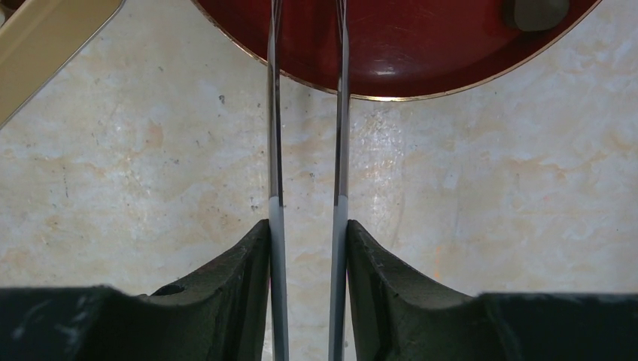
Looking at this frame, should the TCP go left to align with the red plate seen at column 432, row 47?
no
